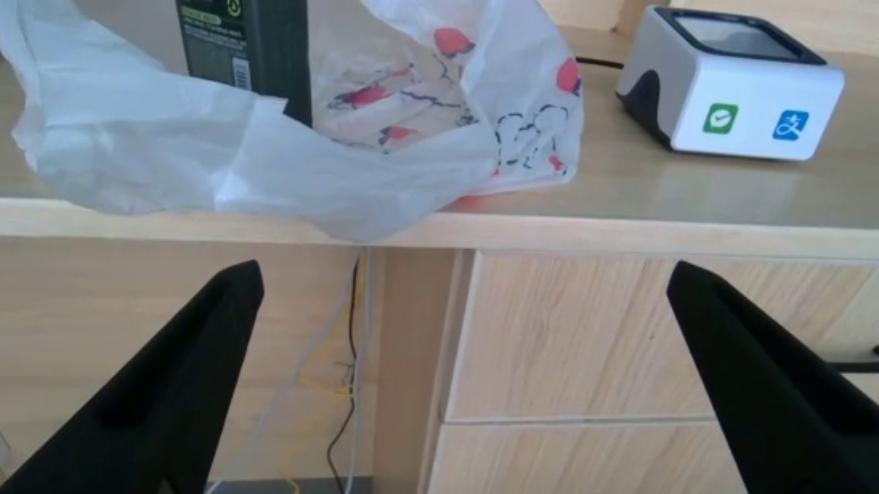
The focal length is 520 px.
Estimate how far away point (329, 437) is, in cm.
101.1
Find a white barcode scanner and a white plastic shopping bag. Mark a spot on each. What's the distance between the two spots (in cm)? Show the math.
White barcode scanner: at (729, 90), depth ≈ 30.2 cm
White plastic shopping bag: at (429, 145), depth ≈ 20.2 cm
Gap across the image ≈ 18.8 cm
Depth gap = 30.2 − 20.2 = 10.0 cm
Distance = √(gap across the image² + depth gap²) = √(18.8² + 10.0²) = 21.3 cm
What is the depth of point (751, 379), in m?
0.095
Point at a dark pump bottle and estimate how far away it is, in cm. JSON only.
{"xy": [244, 34], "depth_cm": 24.3}
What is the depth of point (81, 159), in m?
0.131
